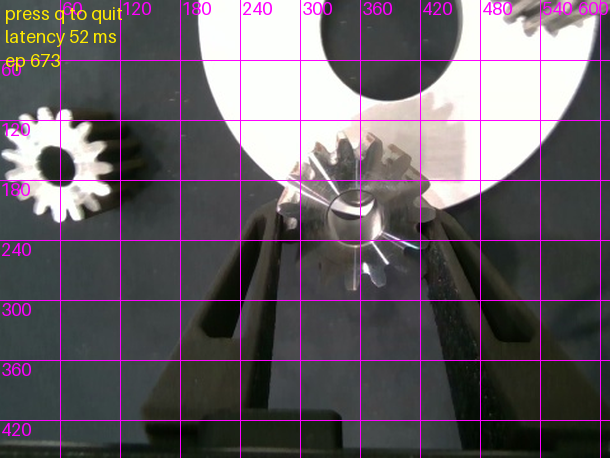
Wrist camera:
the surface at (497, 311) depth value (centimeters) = 8.8
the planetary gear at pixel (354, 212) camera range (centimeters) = 11.3
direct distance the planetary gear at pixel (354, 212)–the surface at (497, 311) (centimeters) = 4.4
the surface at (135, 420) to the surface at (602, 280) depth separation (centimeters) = 4.3
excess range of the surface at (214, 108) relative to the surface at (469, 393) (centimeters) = 8.5
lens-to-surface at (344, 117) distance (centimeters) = 15.7
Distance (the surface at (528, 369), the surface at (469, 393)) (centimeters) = 1.5
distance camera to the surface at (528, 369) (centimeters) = 7.0
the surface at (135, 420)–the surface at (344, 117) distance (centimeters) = 18.1
